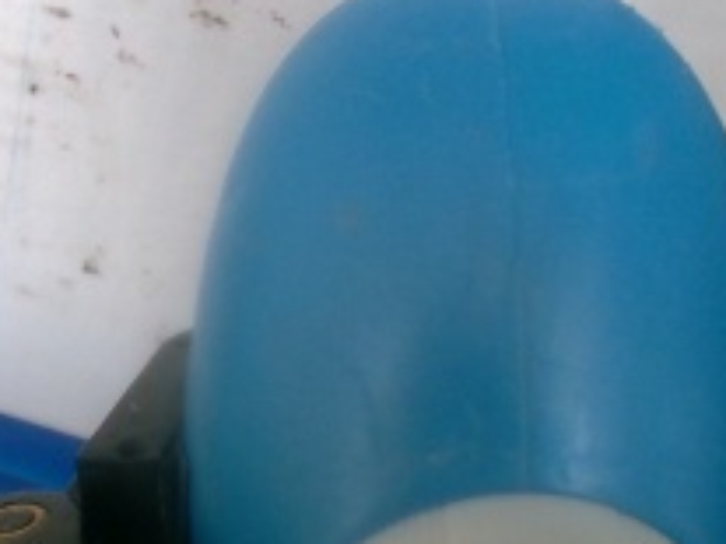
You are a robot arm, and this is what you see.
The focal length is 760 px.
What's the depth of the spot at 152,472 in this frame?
About 7cm
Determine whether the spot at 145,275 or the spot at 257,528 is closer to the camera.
The spot at 257,528
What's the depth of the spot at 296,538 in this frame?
About 7cm
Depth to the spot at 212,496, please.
About 7cm
